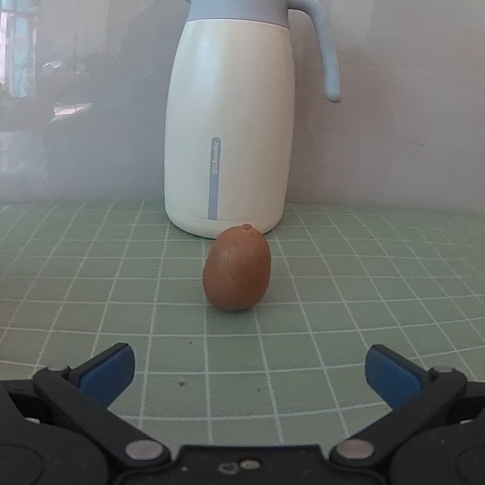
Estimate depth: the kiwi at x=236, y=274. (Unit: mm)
around 231 millimeters
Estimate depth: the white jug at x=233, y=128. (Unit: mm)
around 294 millimeters
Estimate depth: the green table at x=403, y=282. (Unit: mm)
around 308 millimeters
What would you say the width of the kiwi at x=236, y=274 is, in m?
around 0.045 meters
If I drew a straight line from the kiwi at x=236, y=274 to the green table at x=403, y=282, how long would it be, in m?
around 0.169 meters
